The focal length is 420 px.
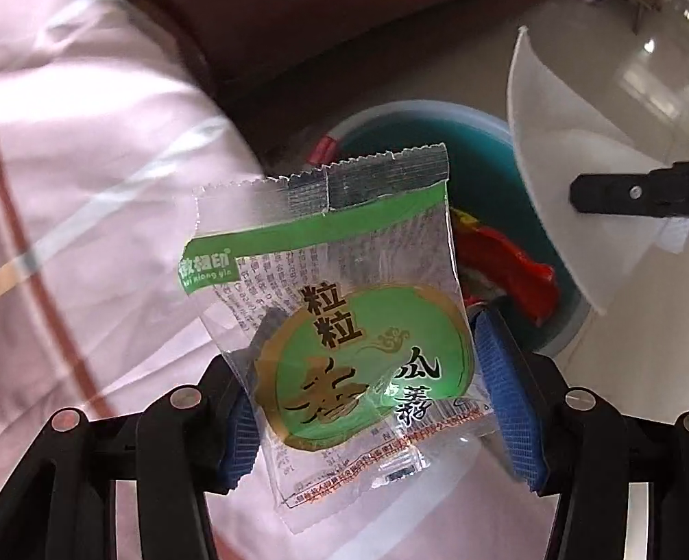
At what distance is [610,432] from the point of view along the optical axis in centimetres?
6.3

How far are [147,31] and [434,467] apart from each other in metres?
0.329

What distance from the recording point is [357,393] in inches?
3.87

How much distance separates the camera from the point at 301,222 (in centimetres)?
9.7

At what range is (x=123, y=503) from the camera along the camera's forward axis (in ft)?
0.473

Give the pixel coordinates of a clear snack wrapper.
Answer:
(338, 310)

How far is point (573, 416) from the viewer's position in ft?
0.228

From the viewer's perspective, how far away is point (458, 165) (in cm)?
36.8

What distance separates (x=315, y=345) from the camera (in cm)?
9.6

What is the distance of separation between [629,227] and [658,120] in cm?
133.5

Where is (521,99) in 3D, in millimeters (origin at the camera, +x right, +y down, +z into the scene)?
(73, -73, 152)

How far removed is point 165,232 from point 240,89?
1.132 feet

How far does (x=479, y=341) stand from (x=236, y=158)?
15.6cm

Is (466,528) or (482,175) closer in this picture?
(466,528)

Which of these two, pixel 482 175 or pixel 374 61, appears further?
pixel 374 61

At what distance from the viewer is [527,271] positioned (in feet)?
0.968

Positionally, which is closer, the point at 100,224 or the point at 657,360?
the point at 100,224

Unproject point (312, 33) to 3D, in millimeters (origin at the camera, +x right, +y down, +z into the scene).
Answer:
(-47, -314, 476)
